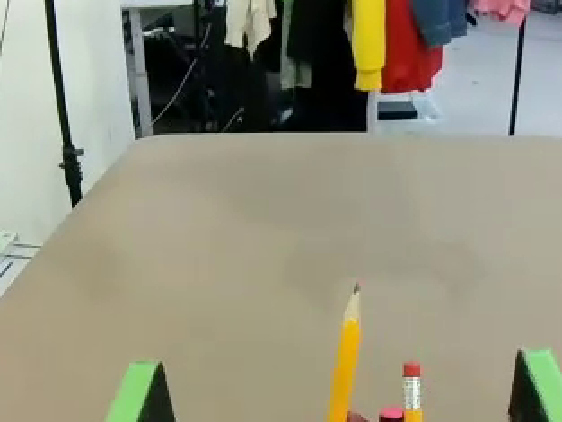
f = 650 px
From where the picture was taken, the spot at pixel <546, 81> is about 4.1 meters away.
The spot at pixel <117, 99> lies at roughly 1.9 meters from the camera.
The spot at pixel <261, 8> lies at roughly 1.8 meters from the camera.
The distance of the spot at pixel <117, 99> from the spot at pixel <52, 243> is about 1.4 meters.
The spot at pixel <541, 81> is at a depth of 4.1 meters.
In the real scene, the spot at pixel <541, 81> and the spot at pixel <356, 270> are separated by 4.0 meters, point to point.
